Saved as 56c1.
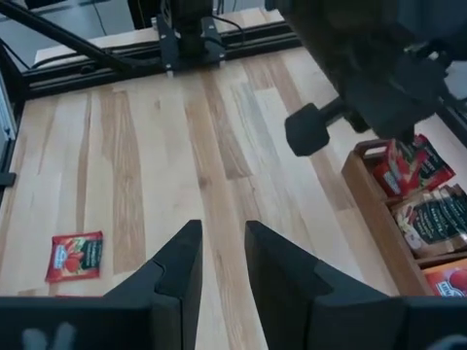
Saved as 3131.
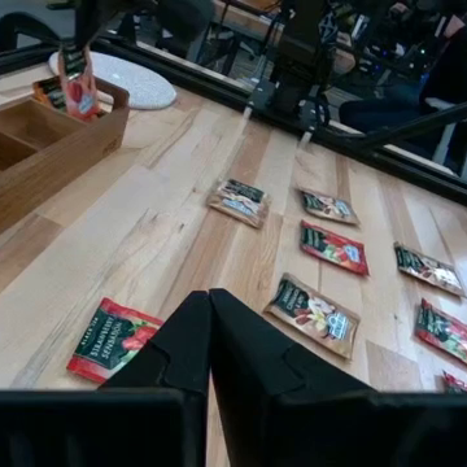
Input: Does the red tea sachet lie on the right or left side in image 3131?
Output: right
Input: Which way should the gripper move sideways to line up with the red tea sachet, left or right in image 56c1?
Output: left
